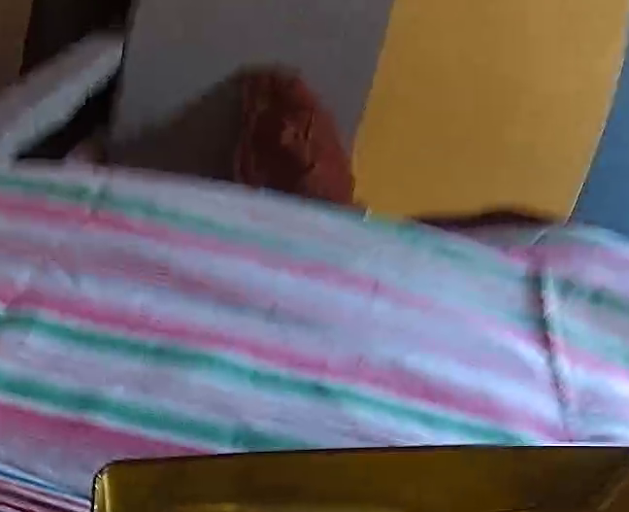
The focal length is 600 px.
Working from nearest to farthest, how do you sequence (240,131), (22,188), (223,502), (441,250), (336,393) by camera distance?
(223,502), (336,393), (22,188), (441,250), (240,131)

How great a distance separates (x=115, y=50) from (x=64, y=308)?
65.7 cm

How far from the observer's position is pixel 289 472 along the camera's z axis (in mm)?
224

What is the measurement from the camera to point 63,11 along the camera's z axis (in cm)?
89.4

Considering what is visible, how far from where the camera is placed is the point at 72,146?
3.067 ft

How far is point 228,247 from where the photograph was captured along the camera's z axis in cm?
40.3

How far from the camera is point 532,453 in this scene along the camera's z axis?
0.832ft

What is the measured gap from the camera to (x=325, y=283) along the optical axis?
0.398m

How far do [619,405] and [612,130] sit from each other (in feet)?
2.189

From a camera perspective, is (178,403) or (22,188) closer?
(178,403)

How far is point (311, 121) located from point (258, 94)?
9.3cm

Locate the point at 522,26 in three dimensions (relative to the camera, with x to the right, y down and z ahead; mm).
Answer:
(328, -374, 857)

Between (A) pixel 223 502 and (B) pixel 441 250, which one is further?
(B) pixel 441 250

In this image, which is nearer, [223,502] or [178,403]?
[223,502]

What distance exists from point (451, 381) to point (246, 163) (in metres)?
0.536

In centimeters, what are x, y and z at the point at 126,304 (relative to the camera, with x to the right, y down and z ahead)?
(-10.9, 2.6, 33.6)

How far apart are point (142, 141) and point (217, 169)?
0.495 ft

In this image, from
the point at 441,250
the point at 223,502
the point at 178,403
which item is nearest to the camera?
the point at 223,502

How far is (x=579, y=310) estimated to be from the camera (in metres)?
0.460

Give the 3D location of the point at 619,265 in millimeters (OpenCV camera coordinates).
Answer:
(290, -7, 519)

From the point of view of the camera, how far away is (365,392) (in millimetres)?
325

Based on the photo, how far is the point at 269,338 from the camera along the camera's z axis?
1.118 feet

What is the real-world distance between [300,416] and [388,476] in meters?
0.073
